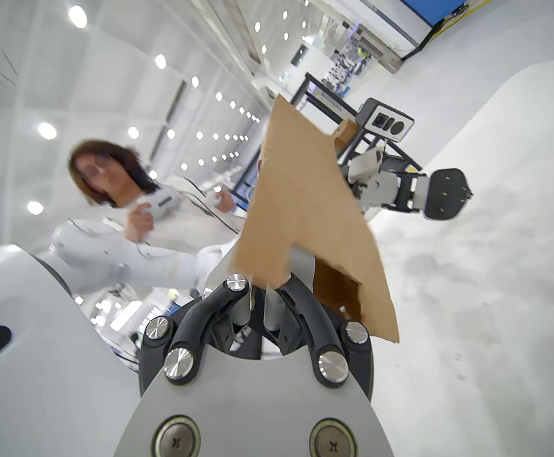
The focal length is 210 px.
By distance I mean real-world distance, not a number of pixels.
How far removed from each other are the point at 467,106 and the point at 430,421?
2.12 m

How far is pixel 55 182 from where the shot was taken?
3.03 m

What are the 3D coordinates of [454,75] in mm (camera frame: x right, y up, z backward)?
(1852, 1415, -1778)

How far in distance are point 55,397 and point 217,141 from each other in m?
5.78

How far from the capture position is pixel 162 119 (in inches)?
157.31

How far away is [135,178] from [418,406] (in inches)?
35.08

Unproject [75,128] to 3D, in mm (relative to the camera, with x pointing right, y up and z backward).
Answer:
(-2672, 1333, -2852)

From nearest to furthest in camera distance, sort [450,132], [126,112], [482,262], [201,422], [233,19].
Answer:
1. [201,422]
2. [482,262]
3. [450,132]
4. [126,112]
5. [233,19]

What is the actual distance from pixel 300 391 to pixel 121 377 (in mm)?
330

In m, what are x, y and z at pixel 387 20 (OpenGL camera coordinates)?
(1.941, 3.125, -2.890)

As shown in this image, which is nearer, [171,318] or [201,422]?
[201,422]

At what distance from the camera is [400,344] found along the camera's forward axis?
0.27 meters

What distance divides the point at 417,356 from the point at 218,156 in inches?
226.50

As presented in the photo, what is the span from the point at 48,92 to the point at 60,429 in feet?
12.10

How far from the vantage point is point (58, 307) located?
244 mm

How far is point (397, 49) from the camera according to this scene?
3.27 metres

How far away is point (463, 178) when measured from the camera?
207 mm

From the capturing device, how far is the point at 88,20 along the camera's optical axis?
217.8 cm

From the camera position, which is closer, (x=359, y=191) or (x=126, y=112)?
(x=359, y=191)

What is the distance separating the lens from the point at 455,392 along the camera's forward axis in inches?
7.27

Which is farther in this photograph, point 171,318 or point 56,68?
point 56,68

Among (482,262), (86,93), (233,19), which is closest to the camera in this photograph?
(482,262)

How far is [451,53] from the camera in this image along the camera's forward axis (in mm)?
2041
